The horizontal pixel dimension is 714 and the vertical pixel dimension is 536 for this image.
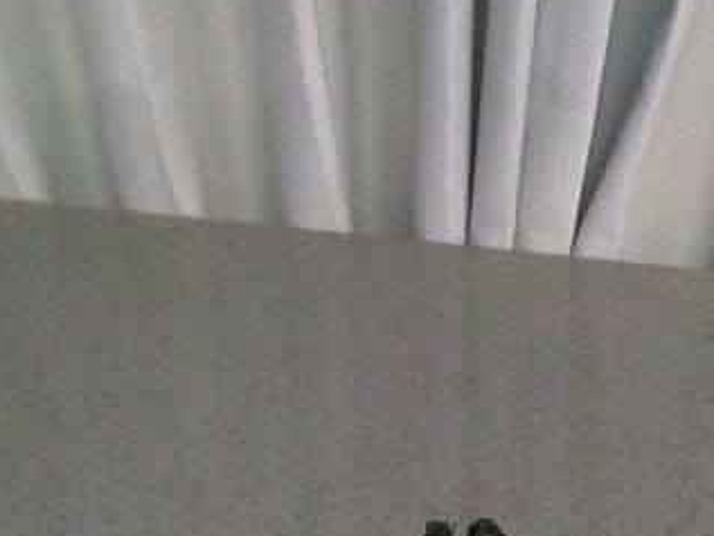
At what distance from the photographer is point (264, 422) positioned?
47.7 centimetres

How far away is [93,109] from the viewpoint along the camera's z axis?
707 mm

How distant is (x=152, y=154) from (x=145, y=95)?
0.047 m

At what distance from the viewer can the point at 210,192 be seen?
2.339 feet

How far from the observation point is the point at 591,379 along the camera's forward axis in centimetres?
49.9

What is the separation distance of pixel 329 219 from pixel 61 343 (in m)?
0.216

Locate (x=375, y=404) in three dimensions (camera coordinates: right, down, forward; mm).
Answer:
(10, 75, 487)

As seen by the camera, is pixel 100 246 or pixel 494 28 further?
pixel 100 246

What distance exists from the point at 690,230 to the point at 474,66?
0.601 feet

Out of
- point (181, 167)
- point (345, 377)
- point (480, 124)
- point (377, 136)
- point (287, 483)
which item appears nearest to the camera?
point (287, 483)

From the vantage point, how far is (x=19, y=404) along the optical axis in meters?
0.500

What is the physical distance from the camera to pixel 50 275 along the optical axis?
25.15 inches

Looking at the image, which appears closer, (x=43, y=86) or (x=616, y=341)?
(x=616, y=341)

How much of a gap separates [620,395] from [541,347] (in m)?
0.061

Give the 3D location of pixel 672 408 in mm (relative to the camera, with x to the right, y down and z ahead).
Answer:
(169, 76, 470)

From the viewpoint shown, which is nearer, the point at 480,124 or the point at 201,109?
the point at 480,124

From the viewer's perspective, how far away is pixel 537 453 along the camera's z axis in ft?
1.456

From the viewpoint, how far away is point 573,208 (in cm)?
59.3

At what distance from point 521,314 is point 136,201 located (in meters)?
0.335

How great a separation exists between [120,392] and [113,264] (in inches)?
6.53

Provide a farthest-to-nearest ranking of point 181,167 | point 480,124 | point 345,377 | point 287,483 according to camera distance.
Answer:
point 181,167
point 480,124
point 345,377
point 287,483

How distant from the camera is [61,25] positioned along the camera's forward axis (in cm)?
68.0

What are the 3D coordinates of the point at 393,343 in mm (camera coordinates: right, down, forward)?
(22, 46, 543)
